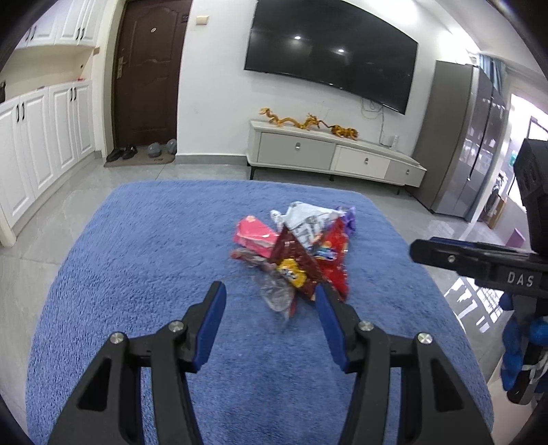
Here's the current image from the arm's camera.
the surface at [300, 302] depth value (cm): 23
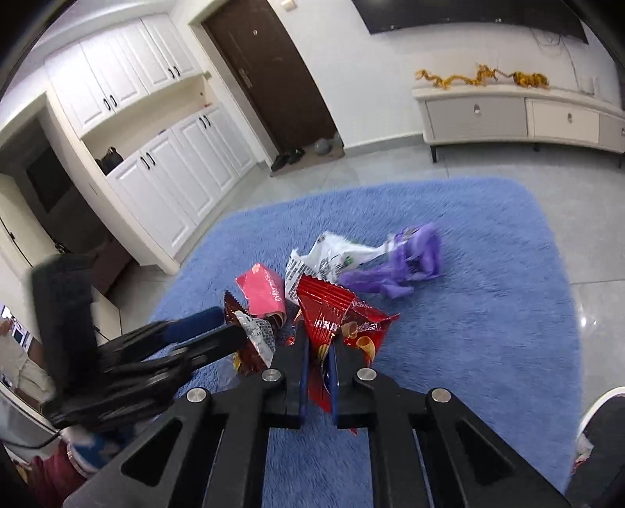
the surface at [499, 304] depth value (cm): 15
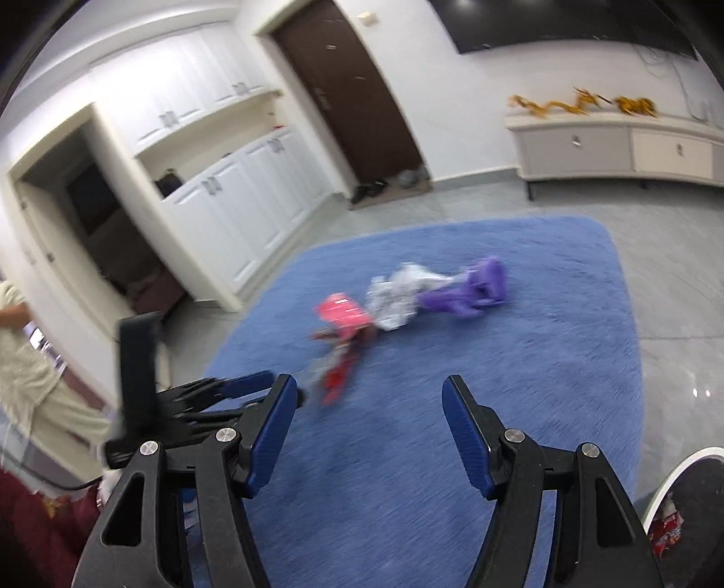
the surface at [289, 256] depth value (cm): 209
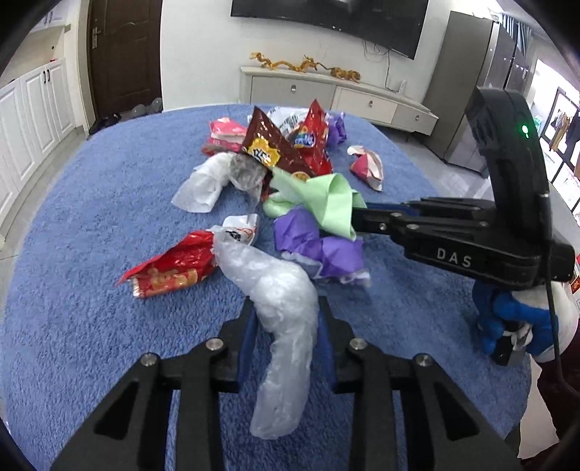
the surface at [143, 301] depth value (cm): 13
